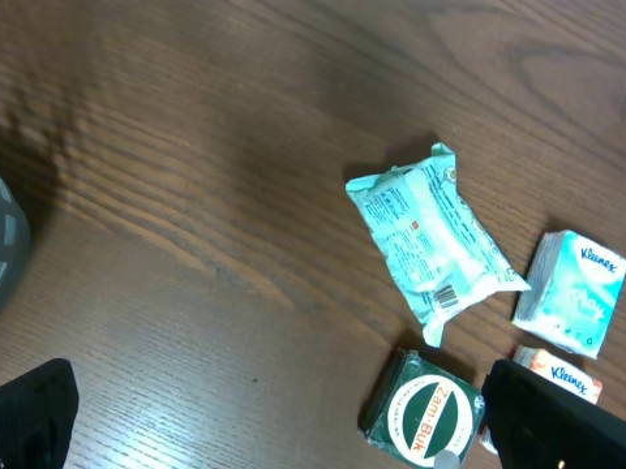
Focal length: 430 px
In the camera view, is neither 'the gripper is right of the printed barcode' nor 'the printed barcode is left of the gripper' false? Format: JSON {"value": "no"}
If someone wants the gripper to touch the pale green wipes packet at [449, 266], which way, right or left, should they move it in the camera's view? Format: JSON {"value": "right"}
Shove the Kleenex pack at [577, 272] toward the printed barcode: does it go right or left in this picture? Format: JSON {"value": "left"}
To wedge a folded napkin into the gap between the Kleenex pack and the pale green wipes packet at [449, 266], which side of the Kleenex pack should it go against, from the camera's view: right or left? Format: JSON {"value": "left"}
